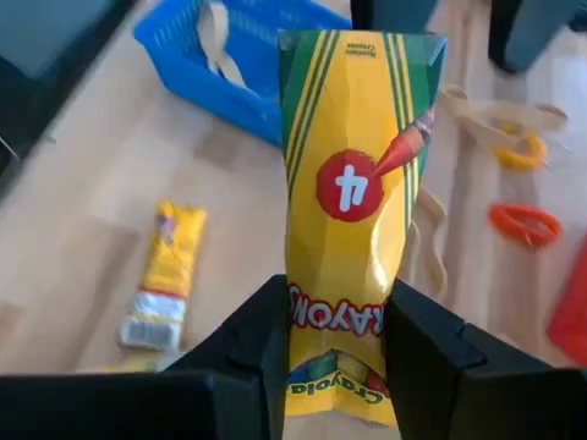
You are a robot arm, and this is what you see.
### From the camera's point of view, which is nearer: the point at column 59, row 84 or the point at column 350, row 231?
The point at column 350, row 231.

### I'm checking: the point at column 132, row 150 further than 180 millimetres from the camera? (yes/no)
Yes.

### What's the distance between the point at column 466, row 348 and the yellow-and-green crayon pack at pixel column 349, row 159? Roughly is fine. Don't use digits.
Forty-two millimetres.

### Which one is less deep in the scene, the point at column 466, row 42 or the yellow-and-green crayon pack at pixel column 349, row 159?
The yellow-and-green crayon pack at pixel column 349, row 159.

